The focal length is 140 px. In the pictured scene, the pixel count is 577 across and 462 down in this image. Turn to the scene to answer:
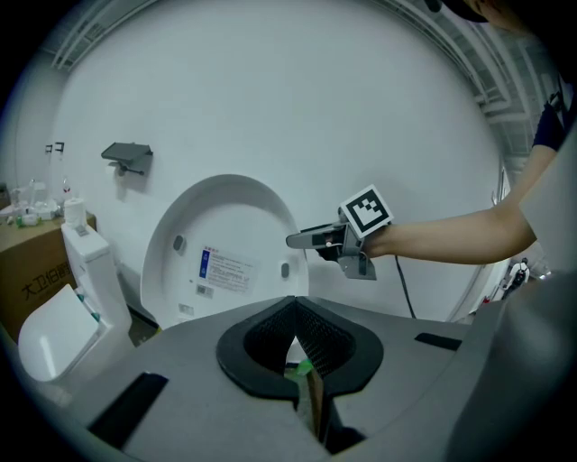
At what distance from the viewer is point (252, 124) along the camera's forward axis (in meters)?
0.356

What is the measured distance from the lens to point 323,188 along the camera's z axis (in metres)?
0.422

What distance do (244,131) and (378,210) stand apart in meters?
0.430

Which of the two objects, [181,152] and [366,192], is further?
[181,152]

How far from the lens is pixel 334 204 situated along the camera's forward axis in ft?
1.435

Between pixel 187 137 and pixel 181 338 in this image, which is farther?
pixel 187 137

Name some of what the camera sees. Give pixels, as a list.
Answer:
- raised lid (225, 244)

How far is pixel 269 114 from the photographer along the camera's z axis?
1.141 feet

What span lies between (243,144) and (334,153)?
0.288m

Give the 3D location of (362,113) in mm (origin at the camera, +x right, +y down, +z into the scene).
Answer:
(245, -396, 346)

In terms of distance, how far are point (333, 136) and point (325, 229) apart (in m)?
0.336

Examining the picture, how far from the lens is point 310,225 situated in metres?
0.451

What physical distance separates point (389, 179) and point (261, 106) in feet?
1.631

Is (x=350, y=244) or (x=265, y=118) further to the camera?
(x=265, y=118)

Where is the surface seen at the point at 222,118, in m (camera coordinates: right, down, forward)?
(-0.222, -0.361, 0.342)

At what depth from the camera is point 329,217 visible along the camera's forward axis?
1.468 ft

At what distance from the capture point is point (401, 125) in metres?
0.351

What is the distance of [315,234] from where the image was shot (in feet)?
0.776
